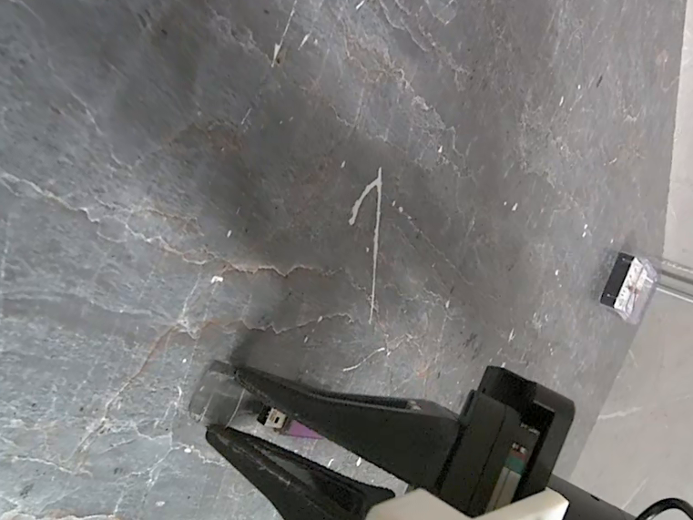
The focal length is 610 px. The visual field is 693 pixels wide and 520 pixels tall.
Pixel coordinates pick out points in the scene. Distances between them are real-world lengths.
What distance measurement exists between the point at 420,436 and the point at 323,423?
32 mm

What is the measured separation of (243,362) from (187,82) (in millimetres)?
96

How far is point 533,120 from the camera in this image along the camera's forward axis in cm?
35.8

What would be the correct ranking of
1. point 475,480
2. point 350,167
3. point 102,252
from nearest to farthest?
point 102,252, point 475,480, point 350,167

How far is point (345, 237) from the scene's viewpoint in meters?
0.245

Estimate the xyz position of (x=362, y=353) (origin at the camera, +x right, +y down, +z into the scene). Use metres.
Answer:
(0.008, 0.041, 0.284)

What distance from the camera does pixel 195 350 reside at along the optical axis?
198 millimetres

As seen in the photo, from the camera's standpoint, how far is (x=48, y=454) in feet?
0.545

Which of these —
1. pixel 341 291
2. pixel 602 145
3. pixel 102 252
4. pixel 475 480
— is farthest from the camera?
pixel 602 145

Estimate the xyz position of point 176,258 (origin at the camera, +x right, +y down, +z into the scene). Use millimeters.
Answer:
(-50, 0, 180)

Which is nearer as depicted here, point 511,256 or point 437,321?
point 437,321

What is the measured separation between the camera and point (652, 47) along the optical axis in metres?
0.499

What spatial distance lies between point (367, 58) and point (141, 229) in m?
0.102

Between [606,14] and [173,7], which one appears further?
[606,14]

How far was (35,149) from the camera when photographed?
13.9cm

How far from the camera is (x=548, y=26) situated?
1.100 feet

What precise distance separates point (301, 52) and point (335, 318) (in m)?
0.105

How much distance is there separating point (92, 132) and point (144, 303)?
0.160ft

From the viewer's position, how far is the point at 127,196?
0.529 ft

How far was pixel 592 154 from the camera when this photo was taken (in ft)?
1.529

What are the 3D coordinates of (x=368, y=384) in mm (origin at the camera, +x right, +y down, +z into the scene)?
(11, 57, 297)

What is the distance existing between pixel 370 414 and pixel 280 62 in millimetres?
107

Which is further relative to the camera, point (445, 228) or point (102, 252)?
point (445, 228)
